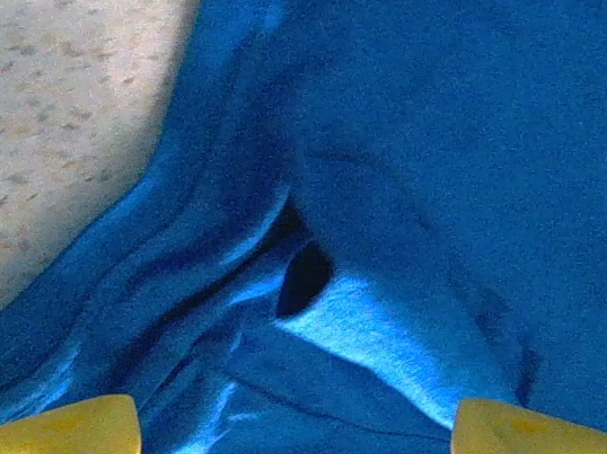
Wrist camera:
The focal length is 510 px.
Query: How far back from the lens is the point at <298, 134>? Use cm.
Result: 15.1
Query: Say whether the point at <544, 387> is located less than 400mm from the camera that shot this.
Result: yes
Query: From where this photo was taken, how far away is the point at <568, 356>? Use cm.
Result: 24.9
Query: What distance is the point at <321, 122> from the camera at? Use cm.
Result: 15.4
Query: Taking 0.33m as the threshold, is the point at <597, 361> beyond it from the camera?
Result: no
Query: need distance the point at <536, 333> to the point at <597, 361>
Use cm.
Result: 5.6
